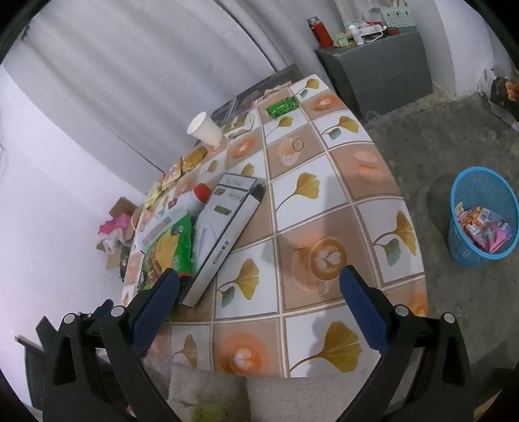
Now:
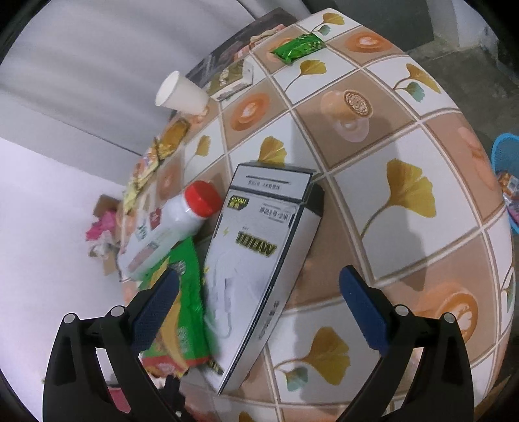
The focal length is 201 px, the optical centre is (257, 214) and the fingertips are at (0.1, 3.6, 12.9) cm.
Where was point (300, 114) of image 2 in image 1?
[268, 151]
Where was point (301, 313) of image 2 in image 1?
[239, 251]
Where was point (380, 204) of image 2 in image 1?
[289, 194]
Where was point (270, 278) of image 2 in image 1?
[224, 225]
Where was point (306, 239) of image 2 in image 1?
[249, 211]
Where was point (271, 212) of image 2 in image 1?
[233, 195]
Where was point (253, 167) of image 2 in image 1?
[231, 175]
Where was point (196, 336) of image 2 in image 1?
[184, 261]
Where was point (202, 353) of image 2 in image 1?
[186, 270]
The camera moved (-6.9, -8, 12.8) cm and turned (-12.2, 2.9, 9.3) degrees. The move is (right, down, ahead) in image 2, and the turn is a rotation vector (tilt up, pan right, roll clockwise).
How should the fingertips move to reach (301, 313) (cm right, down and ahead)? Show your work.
In image 1: (239, 251)
Lens distortion: too large to triangulate
Depth ≈ 14.1 cm
Right of the camera ≈ 3.5 cm
Down from the camera ≈ 7.8 cm
Offset = (right, down, depth) − fingertips = (3.5, 7.8, 14.1) − (0.1, 3.6, 12.9) = (3.4, 4.2, 1.2) cm
If I closed now, would that point be between the fingertips? no
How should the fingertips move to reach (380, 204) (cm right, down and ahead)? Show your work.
In image 1: (289, 194)
Lens distortion: too large to triangulate
Depth ≈ 12.5 cm
Right of the camera ≈ 8.9 cm
Down from the camera ≈ -0.8 cm
Offset = (right, down, depth) − fingertips = (8.9, -0.8, 12.5) − (0.1, 3.6, 12.9) = (8.8, -4.4, -0.4) cm
If I closed now, would that point be between the fingertips? no
